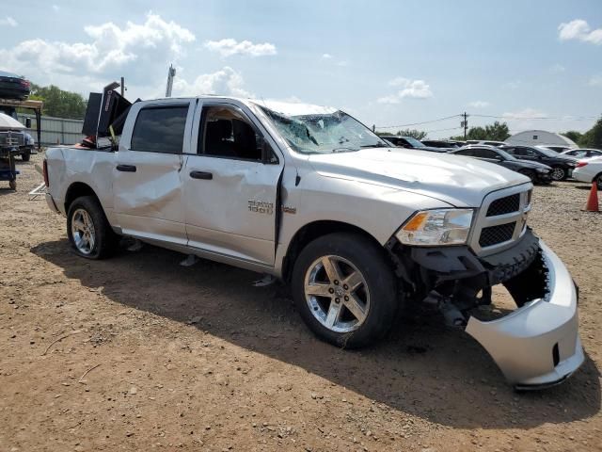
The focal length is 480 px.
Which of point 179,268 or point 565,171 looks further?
point 565,171

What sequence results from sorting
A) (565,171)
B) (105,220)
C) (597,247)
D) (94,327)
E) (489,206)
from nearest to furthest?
1. (489,206)
2. (94,327)
3. (105,220)
4. (597,247)
5. (565,171)

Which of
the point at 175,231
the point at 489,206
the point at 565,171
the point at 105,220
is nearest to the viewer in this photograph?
the point at 489,206

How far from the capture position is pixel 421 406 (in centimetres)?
296

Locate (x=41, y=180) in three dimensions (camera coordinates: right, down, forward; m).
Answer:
(-7.41, -1.30, 13.82)

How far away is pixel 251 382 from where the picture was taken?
3.19 meters

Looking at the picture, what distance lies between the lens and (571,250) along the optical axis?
6816 mm

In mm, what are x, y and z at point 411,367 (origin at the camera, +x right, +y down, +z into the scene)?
(780, 999, 3408)

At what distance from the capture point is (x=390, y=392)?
310cm

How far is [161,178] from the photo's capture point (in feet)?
15.5

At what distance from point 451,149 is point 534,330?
69.3 ft

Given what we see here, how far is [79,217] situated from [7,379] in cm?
300

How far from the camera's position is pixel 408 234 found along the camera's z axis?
10.3ft

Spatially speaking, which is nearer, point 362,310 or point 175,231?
point 362,310

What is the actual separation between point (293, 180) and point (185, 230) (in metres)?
1.38

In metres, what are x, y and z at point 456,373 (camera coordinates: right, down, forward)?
(1.08, 1.02, 3.36)

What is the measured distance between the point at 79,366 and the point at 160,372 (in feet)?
1.89

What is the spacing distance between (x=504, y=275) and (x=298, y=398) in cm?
160

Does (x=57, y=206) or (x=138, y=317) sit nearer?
(x=138, y=317)

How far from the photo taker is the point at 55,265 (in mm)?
5574

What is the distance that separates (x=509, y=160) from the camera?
17.8m

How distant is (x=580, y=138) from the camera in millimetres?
76312

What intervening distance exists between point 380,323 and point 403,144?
16.1 meters
